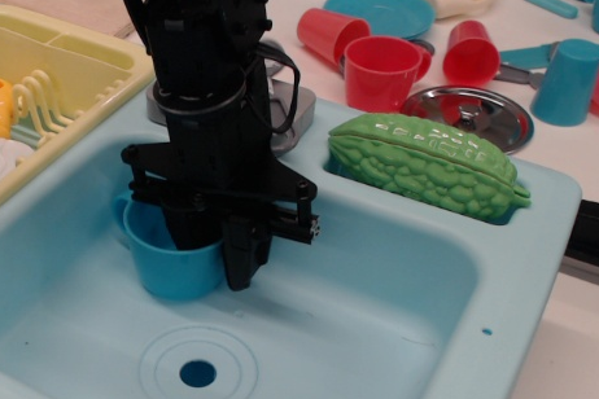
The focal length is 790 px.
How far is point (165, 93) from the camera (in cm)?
33.4
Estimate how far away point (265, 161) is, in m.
0.368
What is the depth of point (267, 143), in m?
0.377
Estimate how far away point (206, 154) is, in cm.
34.9
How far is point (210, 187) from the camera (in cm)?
36.1
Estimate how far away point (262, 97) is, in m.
0.362
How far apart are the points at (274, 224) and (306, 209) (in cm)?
1.9
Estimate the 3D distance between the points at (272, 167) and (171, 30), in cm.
8.4
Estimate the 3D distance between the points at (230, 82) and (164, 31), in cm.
3.7
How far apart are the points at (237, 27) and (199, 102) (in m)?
0.035
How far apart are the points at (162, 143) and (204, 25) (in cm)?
9.3
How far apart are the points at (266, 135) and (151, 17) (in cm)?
8.9
